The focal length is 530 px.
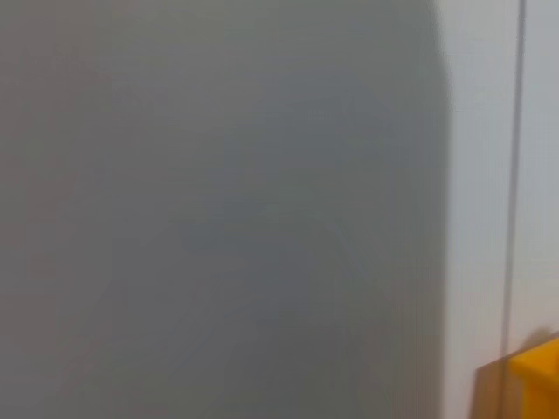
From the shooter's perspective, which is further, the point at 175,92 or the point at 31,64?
the point at 175,92

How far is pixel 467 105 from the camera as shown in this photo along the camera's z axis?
0.366 meters

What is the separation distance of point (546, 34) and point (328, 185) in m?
0.226

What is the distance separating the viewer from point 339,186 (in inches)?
12.53

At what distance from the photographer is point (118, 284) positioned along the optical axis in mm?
255

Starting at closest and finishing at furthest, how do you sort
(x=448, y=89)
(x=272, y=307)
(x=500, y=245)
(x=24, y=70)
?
1. (x=24, y=70)
2. (x=272, y=307)
3. (x=448, y=89)
4. (x=500, y=245)

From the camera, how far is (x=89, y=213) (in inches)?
9.53

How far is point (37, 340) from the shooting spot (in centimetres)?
23.8

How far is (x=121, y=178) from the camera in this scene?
24.7 centimetres

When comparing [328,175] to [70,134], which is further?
[328,175]

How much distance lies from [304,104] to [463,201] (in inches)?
6.14

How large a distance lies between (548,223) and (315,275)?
9.83 inches

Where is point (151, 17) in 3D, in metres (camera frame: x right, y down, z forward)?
(-0.055, -0.088, 0.243)

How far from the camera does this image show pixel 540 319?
47.5cm

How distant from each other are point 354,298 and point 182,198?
138 millimetres

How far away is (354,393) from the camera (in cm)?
35.8

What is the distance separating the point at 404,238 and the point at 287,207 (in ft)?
0.326

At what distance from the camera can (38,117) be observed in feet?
0.731

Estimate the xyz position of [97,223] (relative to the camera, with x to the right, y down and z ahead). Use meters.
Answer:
(-0.081, 0.005, 0.245)

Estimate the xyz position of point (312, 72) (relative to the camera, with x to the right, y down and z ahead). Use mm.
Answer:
(21, -77, 294)

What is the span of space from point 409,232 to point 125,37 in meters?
0.218

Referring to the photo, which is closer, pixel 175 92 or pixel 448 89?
pixel 175 92

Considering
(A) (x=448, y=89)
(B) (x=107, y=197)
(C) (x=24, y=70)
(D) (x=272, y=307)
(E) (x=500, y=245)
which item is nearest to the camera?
(C) (x=24, y=70)
